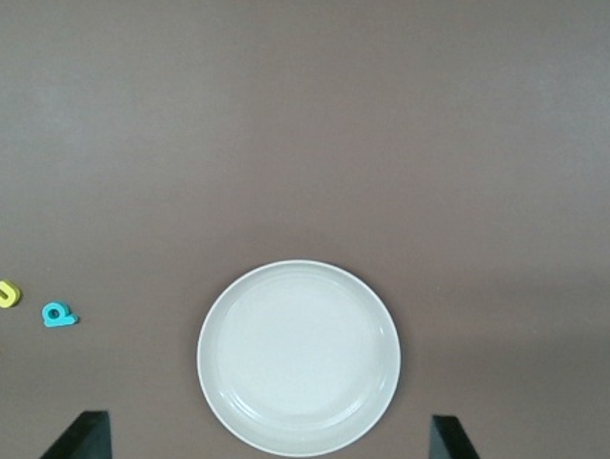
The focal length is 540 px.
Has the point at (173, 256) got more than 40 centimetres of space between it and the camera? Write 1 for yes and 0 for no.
1
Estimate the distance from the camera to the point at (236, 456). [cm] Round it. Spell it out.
fifty-six centimetres
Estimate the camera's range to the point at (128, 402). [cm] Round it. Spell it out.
fifty-six centimetres
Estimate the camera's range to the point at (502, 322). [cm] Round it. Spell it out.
fifty-four centimetres
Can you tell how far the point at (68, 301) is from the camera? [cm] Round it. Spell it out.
fifty-five centimetres
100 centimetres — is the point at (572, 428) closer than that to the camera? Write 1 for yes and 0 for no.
1
